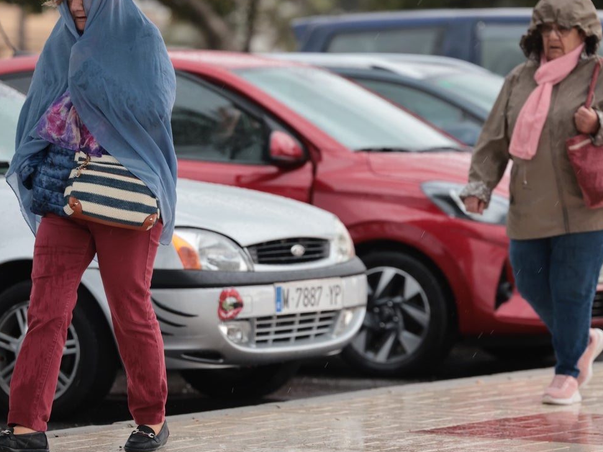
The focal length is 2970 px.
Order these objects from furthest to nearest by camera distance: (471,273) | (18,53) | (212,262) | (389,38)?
(389,38), (18,53), (471,273), (212,262)

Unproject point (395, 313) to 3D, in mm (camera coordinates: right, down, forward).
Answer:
(508, 473, 16083)

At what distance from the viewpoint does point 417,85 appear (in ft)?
68.0

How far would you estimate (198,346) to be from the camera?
1281 cm

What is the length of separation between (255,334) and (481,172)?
1.44 metres

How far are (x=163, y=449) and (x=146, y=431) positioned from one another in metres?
0.16

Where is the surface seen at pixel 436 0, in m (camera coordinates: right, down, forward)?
(3.02, -5.02, 66.12)

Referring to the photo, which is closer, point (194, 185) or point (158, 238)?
point (158, 238)

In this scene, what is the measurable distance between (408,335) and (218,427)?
13.6 ft

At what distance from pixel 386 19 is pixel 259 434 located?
17.8 m

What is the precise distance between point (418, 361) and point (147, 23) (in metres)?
5.65

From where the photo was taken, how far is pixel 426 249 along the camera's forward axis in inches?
629

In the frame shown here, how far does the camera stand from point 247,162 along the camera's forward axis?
54.5 feet

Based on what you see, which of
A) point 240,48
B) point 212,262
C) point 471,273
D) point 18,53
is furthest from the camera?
point 240,48

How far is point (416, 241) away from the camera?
16.0 m

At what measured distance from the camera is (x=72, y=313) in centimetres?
1275

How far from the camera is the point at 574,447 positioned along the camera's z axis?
11080 mm

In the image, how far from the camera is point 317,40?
29.9m

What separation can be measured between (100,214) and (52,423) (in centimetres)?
285

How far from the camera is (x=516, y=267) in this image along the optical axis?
13788mm

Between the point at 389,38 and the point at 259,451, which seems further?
the point at 389,38

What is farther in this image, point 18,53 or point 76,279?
point 18,53

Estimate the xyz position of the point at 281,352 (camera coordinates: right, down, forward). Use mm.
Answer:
(-90, 574, 13424)
